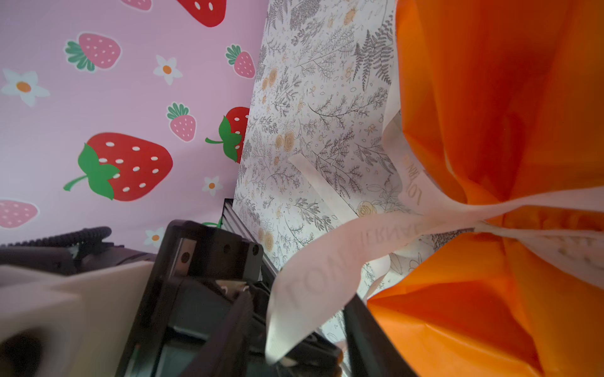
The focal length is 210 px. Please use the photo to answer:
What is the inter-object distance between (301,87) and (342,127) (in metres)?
0.145

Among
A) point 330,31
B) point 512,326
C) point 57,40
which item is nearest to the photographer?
point 512,326

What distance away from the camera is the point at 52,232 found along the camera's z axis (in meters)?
0.506

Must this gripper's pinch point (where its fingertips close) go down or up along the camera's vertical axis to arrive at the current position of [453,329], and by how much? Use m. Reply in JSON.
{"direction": "down", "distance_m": 0.031}

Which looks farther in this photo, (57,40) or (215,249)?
(57,40)

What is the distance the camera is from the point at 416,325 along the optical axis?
13.5cm

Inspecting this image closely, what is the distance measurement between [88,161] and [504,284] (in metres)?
0.738

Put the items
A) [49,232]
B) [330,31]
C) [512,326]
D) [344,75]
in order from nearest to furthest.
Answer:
1. [512,326]
2. [344,75]
3. [330,31]
4. [49,232]

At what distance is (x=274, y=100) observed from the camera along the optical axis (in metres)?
0.487

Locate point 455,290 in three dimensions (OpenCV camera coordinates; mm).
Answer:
(103, 66, 139)

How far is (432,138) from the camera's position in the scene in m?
0.159

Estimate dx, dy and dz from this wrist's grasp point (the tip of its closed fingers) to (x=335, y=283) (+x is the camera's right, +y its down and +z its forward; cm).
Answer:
(1.6, -1.2, -0.8)

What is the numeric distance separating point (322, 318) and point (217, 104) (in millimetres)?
649

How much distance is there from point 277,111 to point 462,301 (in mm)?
427

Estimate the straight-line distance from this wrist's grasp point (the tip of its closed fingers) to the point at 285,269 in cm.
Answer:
1.8

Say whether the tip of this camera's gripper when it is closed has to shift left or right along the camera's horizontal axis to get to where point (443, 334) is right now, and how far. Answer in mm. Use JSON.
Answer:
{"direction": "right", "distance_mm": 88}

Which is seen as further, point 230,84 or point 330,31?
point 230,84

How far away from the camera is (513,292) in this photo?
0.122 m

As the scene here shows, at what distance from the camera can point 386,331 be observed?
0.477 ft

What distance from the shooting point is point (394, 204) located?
0.763ft

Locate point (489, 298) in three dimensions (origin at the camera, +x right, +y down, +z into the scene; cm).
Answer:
(11.9, 6.7, 13.1)

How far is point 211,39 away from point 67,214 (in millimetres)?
543

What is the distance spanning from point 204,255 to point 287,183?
0.932 ft

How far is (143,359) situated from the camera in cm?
9.7

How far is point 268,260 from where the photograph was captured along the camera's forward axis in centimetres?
44.6

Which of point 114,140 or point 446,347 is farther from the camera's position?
point 114,140

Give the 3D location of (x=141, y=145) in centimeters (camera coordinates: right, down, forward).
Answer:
(-40.8, -9.1, 55.0)
